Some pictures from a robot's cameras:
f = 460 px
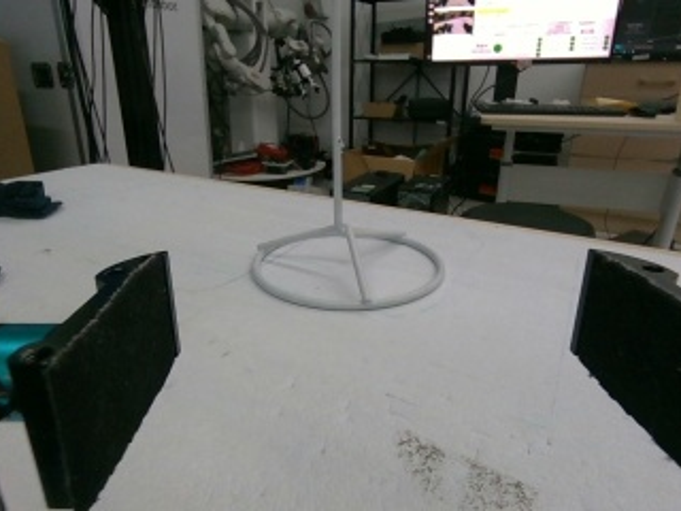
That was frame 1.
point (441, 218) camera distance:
449mm
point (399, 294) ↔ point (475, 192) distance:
2857mm
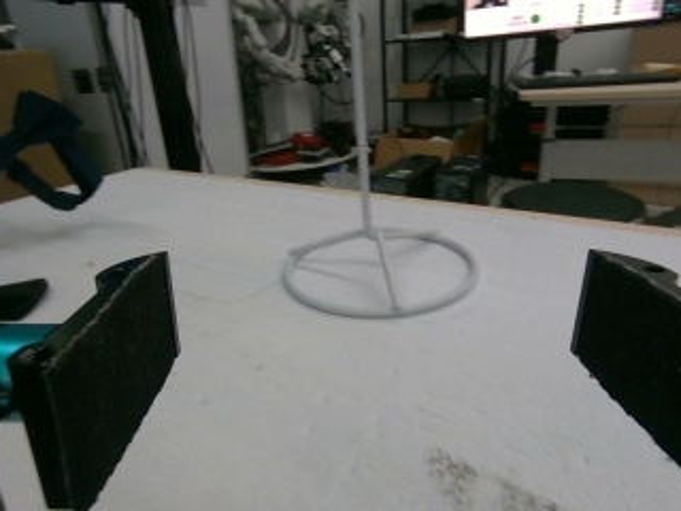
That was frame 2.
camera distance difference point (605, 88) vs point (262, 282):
980mm
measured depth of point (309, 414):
207mm
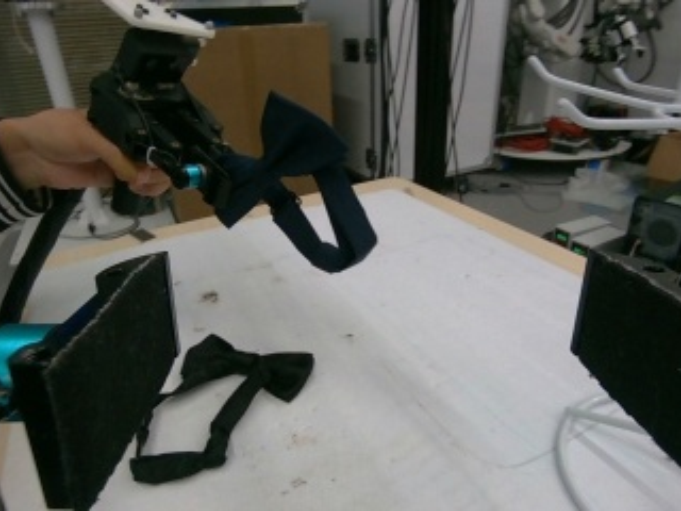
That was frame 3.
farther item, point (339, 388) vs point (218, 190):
point (339, 388)
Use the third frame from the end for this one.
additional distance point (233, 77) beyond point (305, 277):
2534mm
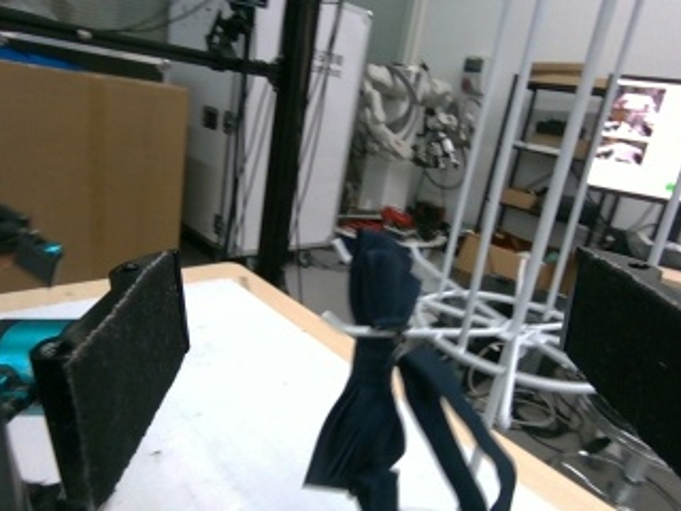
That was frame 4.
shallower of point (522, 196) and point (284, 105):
point (284, 105)
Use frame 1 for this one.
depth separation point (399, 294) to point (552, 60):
1278mm
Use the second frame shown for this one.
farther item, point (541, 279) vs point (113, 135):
point (113, 135)
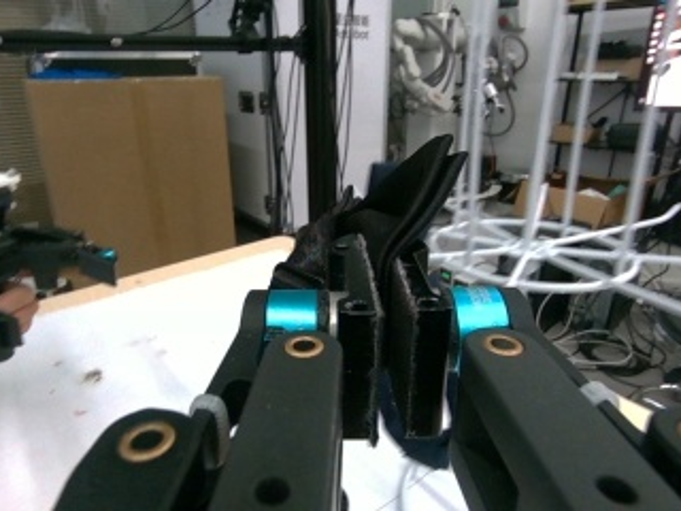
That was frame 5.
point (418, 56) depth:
2967mm
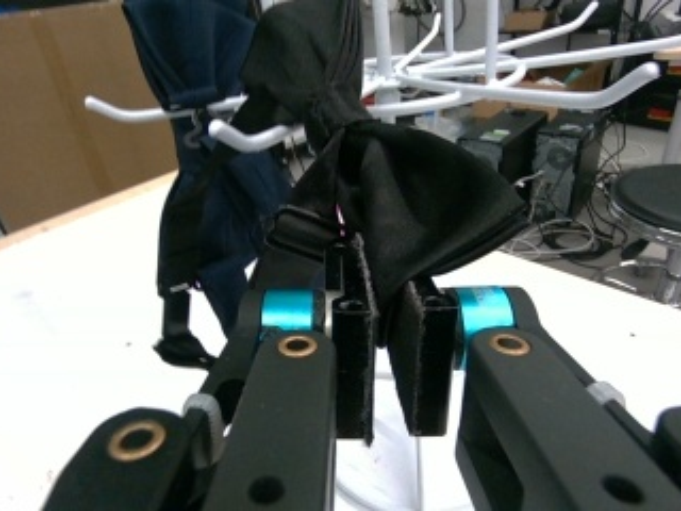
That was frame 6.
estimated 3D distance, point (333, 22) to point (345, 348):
89mm
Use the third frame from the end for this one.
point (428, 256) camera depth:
3223mm
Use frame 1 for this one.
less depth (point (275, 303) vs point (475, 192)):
point (275, 303)
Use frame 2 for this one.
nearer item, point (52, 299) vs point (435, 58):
point (52, 299)
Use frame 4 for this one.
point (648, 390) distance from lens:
78mm
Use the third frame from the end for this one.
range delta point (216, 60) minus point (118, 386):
1209mm
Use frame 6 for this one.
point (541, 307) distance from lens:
366mm
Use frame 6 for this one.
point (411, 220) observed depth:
97mm
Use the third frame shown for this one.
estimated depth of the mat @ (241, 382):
352mm
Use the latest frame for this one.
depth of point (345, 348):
83mm
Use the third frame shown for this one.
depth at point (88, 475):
64mm
